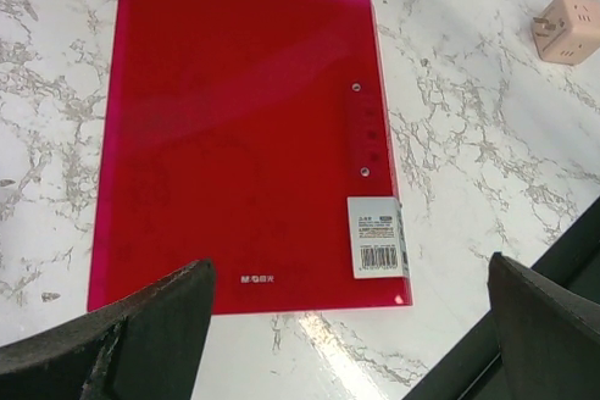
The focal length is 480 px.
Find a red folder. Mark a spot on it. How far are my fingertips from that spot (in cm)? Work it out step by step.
Where the fingertips would meet: pixel (348, 269), depth ≈ 14.9 cm
Red folder: pixel (244, 134), depth ≈ 40.6 cm
Forward = object depth − fingertip depth = 40.6 − 14.9 = 25.7 cm
Right of the fingertips ≈ -9.2 cm
Down from the fingertips ≈ -8.2 cm
Total distance = √(forward² + right² + down²) = √(25.7² + (-9.2)² + (-8.2)²) = 28.5 cm
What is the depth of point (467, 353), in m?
0.408
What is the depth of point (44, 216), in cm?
33.8
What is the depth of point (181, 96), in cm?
40.1
